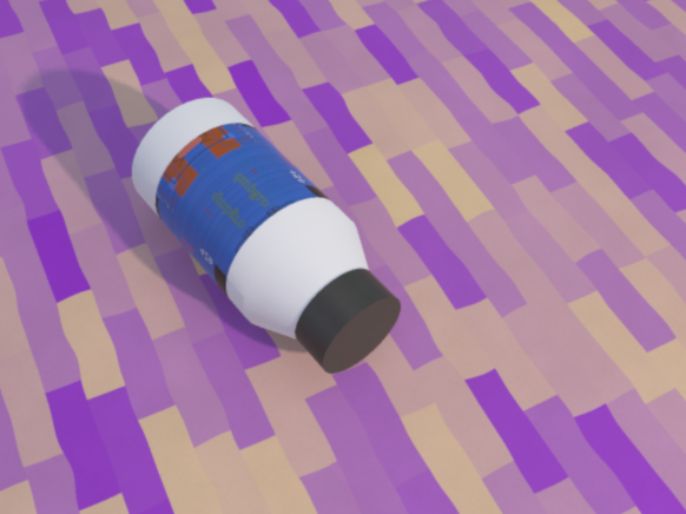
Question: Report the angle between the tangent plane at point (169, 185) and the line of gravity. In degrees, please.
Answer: 36 deg.

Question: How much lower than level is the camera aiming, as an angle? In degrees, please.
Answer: 54 deg.

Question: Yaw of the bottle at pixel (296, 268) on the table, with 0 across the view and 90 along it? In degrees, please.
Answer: 51 deg.

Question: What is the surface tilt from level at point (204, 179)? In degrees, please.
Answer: 28 deg.

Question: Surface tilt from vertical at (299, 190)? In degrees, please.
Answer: 63 deg.

